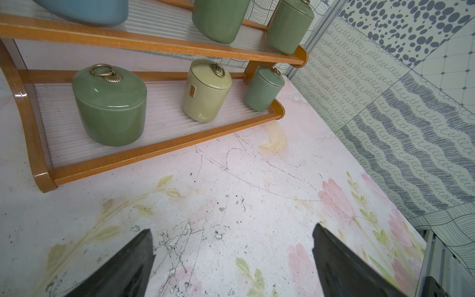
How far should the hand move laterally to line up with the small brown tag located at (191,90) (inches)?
3.0 in left, approximately.
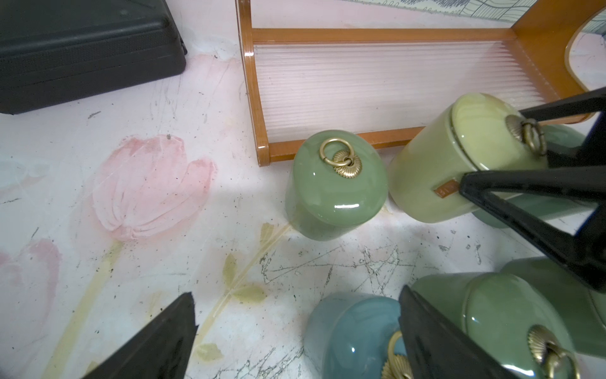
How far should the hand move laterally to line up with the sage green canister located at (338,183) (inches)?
1.1 in right, approximately.
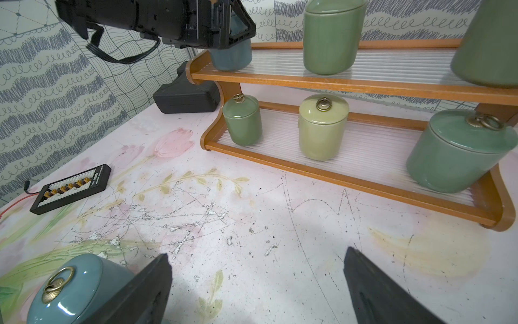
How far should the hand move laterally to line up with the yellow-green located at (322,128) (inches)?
4.1 in right, approximately.
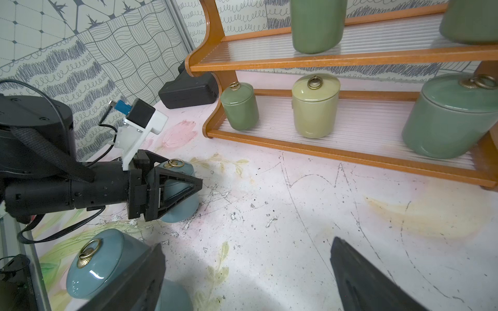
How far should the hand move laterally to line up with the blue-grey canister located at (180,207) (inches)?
4.4 in left, approximately.
